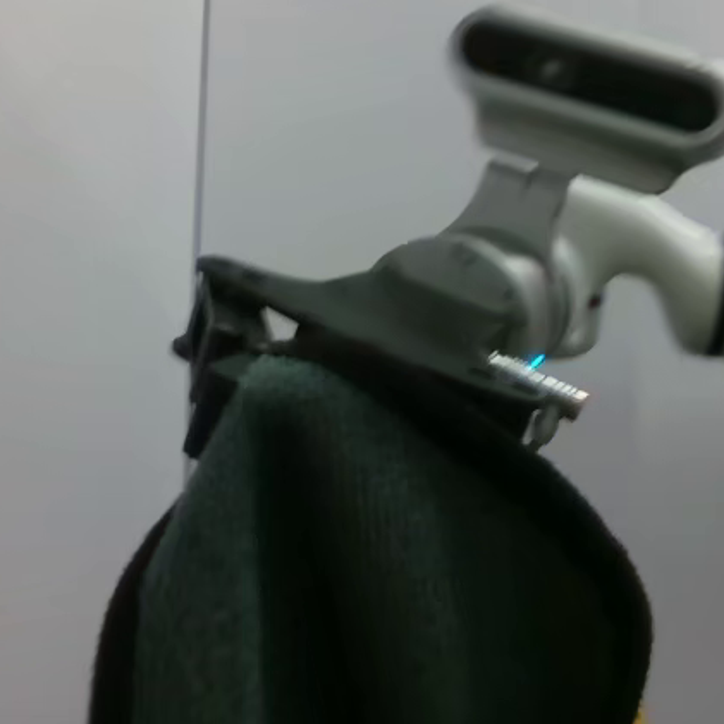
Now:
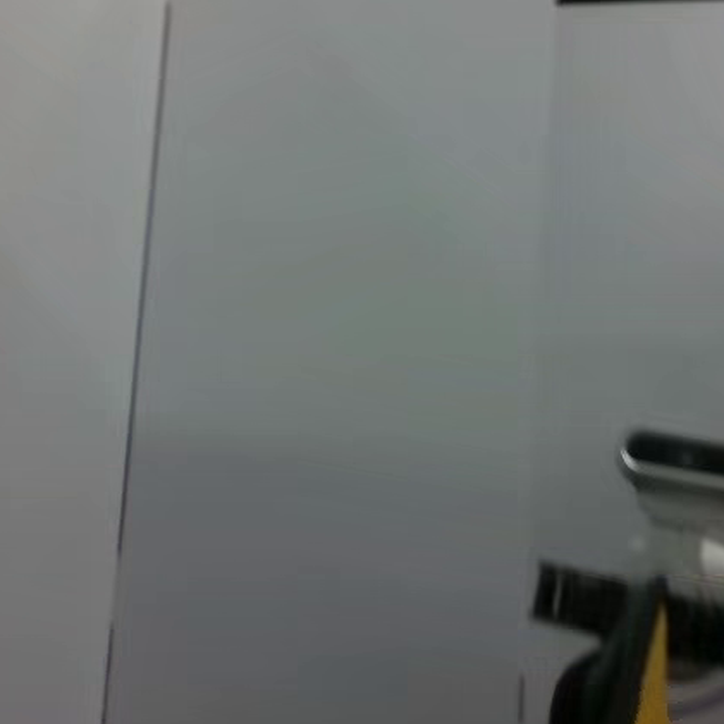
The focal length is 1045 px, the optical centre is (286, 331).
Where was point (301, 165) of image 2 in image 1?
[381, 40]
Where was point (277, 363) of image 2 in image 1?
[360, 256]
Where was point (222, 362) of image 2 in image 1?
[300, 256]
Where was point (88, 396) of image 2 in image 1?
[155, 283]
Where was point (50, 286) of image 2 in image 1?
[109, 152]
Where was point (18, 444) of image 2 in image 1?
[78, 321]
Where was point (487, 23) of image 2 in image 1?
out of view
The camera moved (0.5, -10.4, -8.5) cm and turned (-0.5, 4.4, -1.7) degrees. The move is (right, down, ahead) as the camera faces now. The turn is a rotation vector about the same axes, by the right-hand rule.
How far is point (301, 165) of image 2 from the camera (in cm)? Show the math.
Match in image 1: (381, 40)
Lens distortion: small
Corrected for the turn = (381, 40) rotated by (0.5, -4.4, 1.7) degrees = (309, 33)
Disparity in y = 33 - 165 = -132 px
Pixels from centre = 33 - 331 = -298 px
Depth = (focal length * move down - pixels from centre * move ahead) / disparity = (1045 * (-10.4) - (-298) * (-8.5)) / (-132) = (-10868 - 2533) / (-132) = -13401 / (-132) = 101.5 cm
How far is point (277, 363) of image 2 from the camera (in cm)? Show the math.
Match in image 1: (360, 256)
Lens distortion: small
Corrected for the turn = (360, 256) rotated by (0.5, -4.4, 1.7) degrees = (282, 248)
Disparity in y = 248 - 363 = -115 px
Pixels from centre = 248 - 331 = -83 px
Depth = (focal length * move down - pixels from centre * move ahead) / disparity = (1045 * (-10.4) - (-83) * (-8.5)) / (-115) = (-10868 - 705.5) / (-115) = -11573.5 / (-115) = 100.6 cm
